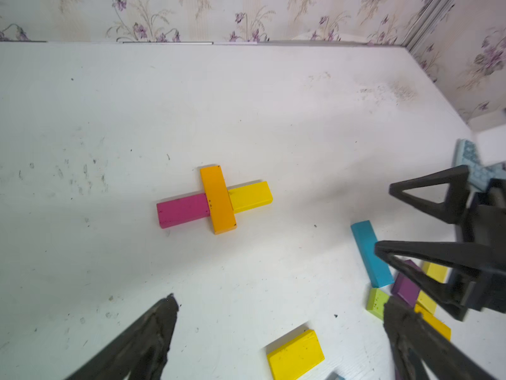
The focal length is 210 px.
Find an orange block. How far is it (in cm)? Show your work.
Pixel: (218, 199)
Edges: (210, 165), (226, 231)
Size in pixels = √((226 - 210)² + (231 - 165)²) = 68 px
True size ≈ 9.4 cm
Distance = focal length · true size / size in pixels = 210 · 9.4 / 68 = 29.0 cm
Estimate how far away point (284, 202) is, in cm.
33.3
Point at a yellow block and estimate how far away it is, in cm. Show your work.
Pixel: (251, 196)
Edges: (231, 202), (270, 190)
Size in pixels = √((270 - 231)² + (202 - 190)²) = 41 px
True size ≈ 5.9 cm
Distance = focal length · true size / size in pixels = 210 · 5.9 / 41 = 30.2 cm
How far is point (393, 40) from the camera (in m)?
0.70
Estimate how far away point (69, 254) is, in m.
0.24
